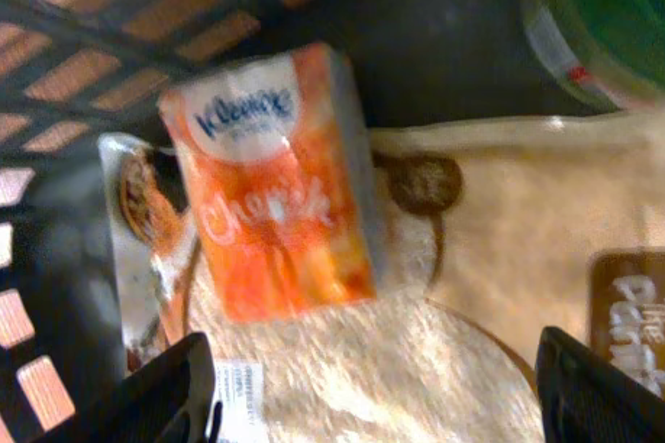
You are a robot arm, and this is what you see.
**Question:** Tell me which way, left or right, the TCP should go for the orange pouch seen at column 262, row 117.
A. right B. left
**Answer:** B. left

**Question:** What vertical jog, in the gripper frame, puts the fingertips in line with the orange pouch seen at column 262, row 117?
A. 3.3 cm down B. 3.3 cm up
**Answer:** B. 3.3 cm up

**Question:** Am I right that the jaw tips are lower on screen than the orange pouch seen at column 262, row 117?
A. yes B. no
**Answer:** A. yes

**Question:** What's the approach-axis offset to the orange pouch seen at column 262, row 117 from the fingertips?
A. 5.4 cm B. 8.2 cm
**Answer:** A. 5.4 cm

